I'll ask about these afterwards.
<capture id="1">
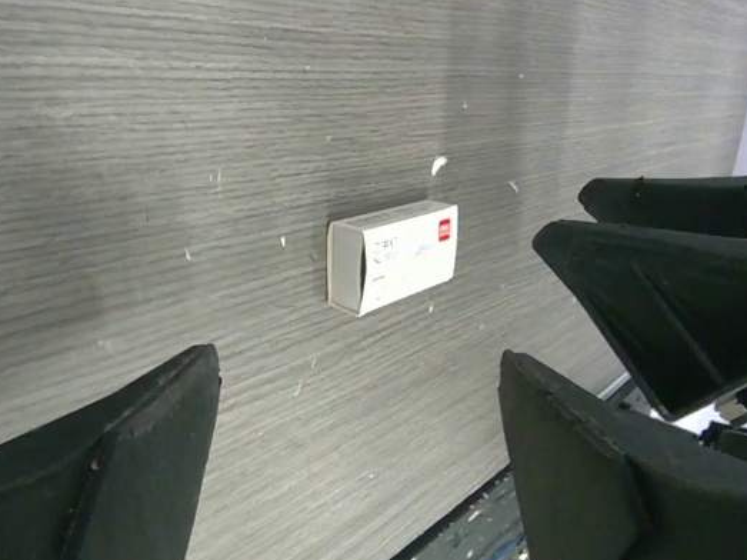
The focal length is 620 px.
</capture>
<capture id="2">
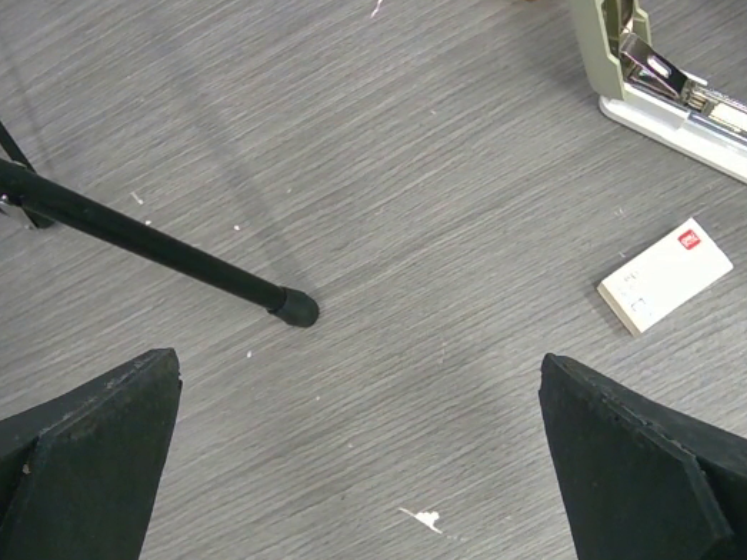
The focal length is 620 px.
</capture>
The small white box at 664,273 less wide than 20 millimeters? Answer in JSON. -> {"answer": false}
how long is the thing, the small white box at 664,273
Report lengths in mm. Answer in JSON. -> {"answer_mm": 58}
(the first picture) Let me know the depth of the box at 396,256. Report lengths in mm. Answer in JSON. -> {"answer_mm": 217}
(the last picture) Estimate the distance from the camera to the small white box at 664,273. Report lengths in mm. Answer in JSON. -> {"answer_mm": 296}
